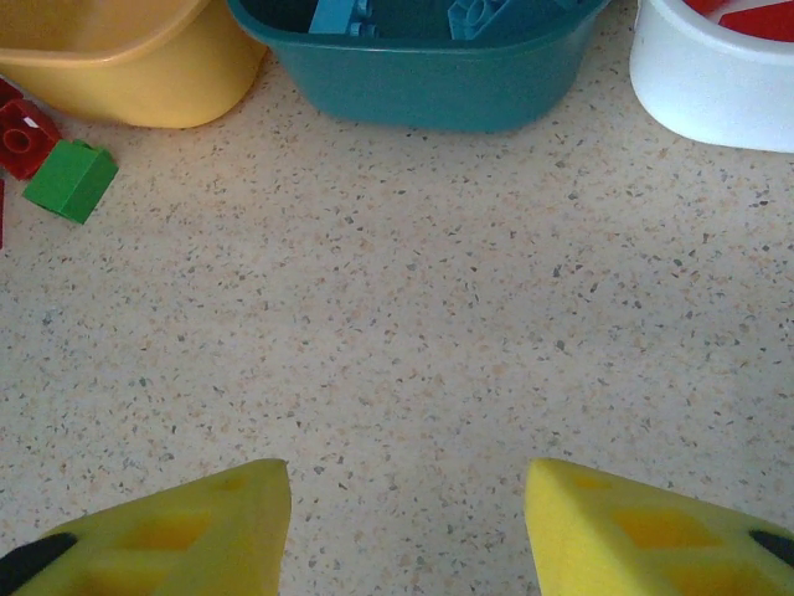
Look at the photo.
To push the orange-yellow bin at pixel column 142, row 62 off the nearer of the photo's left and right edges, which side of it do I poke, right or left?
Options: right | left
right
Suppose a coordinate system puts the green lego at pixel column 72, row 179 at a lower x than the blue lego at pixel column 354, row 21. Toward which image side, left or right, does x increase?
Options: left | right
right
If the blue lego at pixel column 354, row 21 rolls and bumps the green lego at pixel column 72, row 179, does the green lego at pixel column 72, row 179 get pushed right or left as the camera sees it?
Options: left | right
left
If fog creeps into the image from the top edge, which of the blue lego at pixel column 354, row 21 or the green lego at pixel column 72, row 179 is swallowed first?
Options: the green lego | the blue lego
the blue lego
